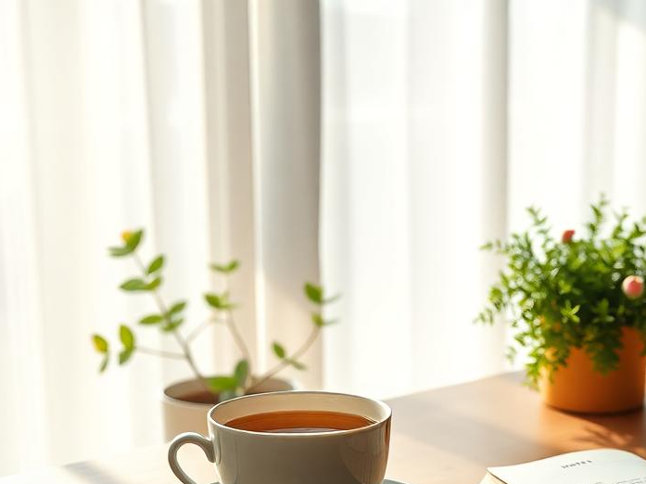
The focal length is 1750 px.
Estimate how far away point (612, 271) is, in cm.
106.5
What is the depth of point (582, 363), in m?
1.07
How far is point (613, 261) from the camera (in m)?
1.07
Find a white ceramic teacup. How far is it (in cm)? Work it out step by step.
Position in the image: (294, 470)
Edge pixels: (170, 465), (384, 473)
Apparent span = sqrt((384 - 170)^2 + (473 - 465)^2) = 214 px
Real span: about 9.6 cm
Distance = focal length * real span / apparent span = 1750 * 9.6 / 214 = 78.5 cm
